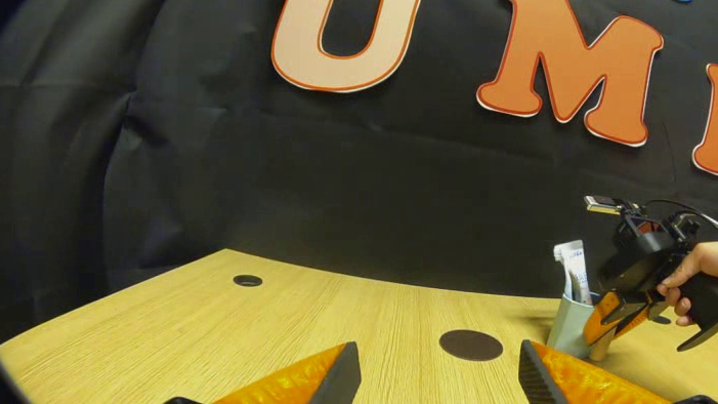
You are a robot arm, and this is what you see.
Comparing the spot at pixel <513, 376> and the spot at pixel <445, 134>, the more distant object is the spot at pixel <445, 134>.
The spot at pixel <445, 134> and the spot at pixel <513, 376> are 0.478 metres apart.
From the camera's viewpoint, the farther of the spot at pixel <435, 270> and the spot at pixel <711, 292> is the spot at pixel <435, 270>.
